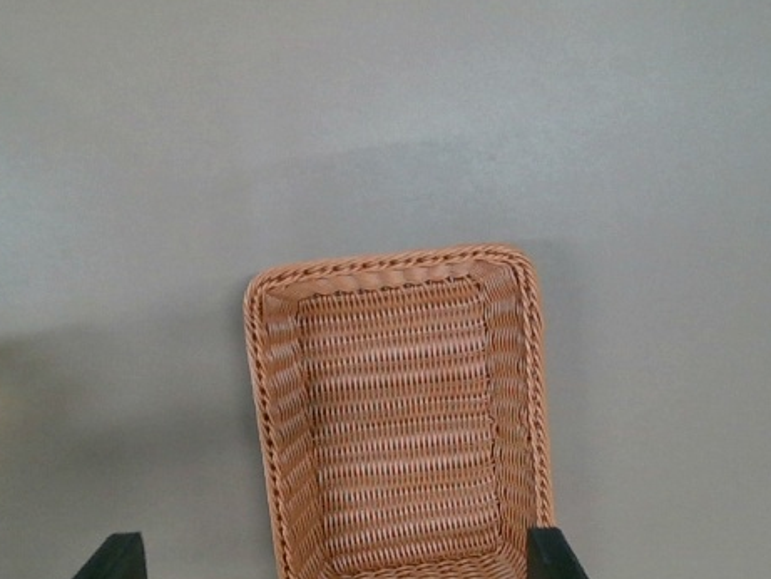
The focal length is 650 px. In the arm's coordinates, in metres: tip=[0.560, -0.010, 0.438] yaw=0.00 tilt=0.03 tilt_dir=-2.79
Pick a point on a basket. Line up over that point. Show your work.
Basket: pixel (402, 439)
Going straight down, the gripper lands at: (376, 312)
Gap right in the picture ≈ 0.022 m
Gap up in the picture ≈ -0.119 m
Picture right, in the arm's axes = (cos(yaw), sin(yaw)) = (cos(0.00), sin(0.00)) = (1.000, 0.000)
Picture up, in the arm's axes = (-sin(yaw), cos(yaw)) = (0.000, 1.000)
Move = gap right · picture right + gap up · picture up = 0.022 · (1.000, 0.000) + (-0.119) · (0.000, 1.000) = (0.022, -0.119) m
Goal = tip + move = (0.560, -0.010) + (0.022, -0.119) = (0.582, -0.129) m
Length of the move = √(0.022² + (-0.119)²) = 0.121 m
Lined up to begin with (within 0.02 m)? 0.121 ≥ 0.02, so no
